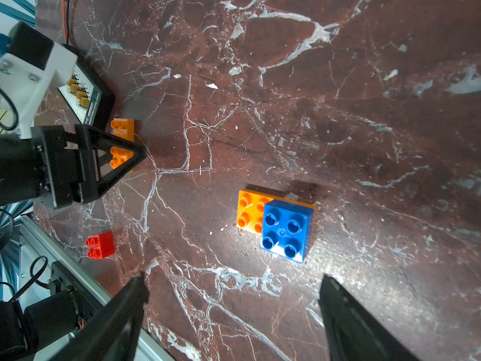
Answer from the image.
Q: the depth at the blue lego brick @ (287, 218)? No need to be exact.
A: 0.15 metres
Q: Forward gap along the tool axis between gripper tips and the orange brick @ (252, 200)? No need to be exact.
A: 0.09 metres
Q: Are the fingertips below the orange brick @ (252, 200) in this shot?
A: Yes
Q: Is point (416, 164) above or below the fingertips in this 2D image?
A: Above
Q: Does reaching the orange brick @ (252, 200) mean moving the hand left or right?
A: Right
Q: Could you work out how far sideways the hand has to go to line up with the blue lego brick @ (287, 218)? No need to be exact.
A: Right 0.04 metres
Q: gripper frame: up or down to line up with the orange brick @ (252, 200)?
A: Down
